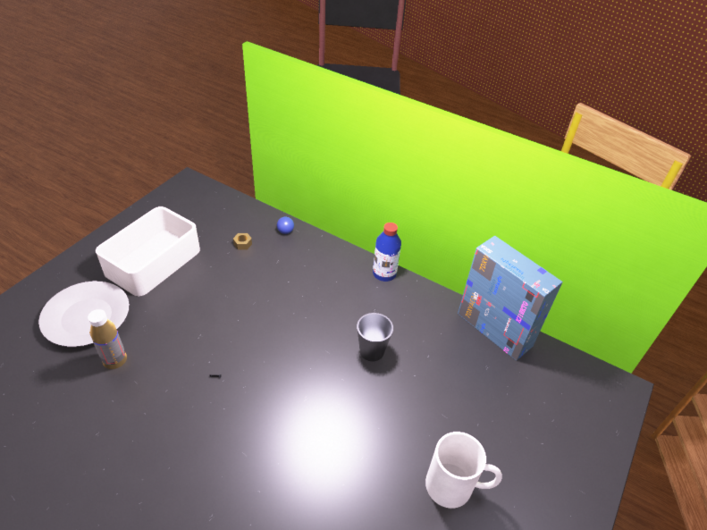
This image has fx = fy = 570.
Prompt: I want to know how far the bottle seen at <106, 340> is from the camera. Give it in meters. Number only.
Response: 1.075

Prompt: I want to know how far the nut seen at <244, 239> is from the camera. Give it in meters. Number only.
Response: 1.409

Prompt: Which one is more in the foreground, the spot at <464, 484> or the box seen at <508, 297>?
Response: spot at <464, 484>

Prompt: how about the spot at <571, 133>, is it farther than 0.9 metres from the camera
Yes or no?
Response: Yes

